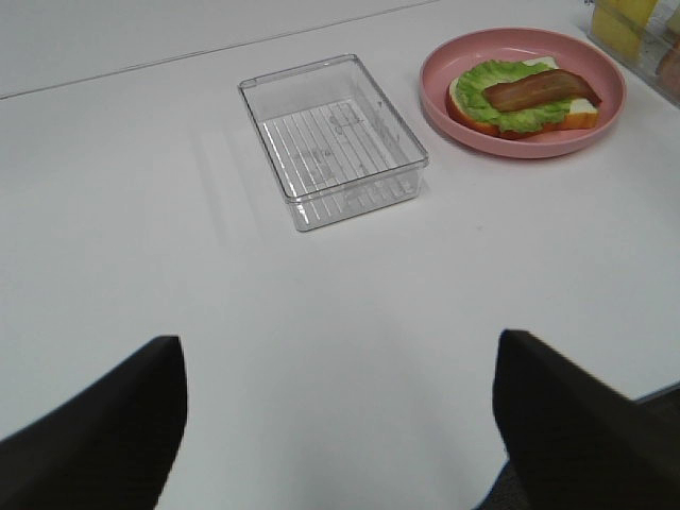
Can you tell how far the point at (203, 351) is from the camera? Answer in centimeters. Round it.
40 cm, roughly.
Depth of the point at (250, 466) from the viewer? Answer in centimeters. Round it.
34 cm or so.
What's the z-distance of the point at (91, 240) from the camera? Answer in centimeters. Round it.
Somewhere near 48 cm.
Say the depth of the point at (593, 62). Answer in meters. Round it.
Around 0.58 m.
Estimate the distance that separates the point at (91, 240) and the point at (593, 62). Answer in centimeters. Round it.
They're about 55 cm apart.
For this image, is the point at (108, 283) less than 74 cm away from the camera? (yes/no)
yes
